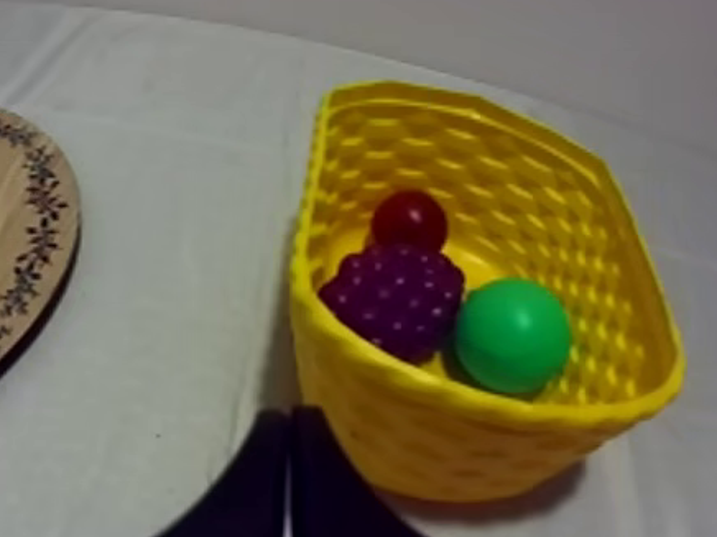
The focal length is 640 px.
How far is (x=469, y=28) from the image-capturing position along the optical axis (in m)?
0.62

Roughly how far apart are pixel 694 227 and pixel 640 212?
2.73 inches

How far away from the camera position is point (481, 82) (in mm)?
652

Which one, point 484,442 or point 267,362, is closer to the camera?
point 484,442

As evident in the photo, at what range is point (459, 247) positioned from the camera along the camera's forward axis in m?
0.43

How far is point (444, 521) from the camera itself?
29.1cm

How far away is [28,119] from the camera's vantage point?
43.3cm

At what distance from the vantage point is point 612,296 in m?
0.33

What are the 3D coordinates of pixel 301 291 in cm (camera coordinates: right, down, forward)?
(-2.0, 0.8, 22.8)

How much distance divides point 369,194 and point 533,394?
161 mm

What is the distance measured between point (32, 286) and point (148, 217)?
3.91 inches

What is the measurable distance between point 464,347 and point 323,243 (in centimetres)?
10.1

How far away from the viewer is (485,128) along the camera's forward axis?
0.39 meters

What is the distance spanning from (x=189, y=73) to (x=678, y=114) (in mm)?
544

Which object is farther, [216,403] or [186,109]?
[186,109]

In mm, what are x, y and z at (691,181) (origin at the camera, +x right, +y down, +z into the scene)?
(371, -98, 636)

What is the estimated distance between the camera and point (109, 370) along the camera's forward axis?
0.30 metres

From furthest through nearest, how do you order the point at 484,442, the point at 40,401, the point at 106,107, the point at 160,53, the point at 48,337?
1. the point at 160,53
2. the point at 106,107
3. the point at 48,337
4. the point at 40,401
5. the point at 484,442

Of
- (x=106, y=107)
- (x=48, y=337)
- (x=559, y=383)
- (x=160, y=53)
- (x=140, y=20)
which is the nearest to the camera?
(x=48, y=337)

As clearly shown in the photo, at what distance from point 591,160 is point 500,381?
0.490 feet

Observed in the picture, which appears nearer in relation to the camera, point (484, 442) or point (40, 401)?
point (484, 442)

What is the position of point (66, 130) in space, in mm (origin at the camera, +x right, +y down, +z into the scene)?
(-215, -104, 431)

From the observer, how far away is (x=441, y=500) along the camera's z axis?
0.30 m
